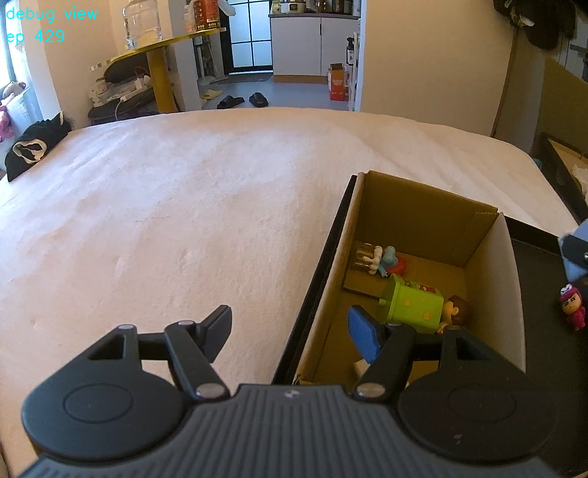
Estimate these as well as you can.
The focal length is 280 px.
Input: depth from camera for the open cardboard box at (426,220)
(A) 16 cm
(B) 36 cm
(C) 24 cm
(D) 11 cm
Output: (C)
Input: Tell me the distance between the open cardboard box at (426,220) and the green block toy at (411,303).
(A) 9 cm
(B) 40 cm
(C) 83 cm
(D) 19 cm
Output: (A)
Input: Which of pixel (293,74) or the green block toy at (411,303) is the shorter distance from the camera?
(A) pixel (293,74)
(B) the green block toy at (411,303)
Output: (B)
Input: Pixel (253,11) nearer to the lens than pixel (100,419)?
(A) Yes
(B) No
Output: (B)
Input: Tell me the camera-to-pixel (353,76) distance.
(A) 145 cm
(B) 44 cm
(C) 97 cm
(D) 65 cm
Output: (A)
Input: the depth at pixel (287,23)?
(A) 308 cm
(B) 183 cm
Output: (B)
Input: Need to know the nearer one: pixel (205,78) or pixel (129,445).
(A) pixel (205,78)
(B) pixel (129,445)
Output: (B)
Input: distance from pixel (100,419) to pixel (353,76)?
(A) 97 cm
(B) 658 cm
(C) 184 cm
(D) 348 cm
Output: (C)
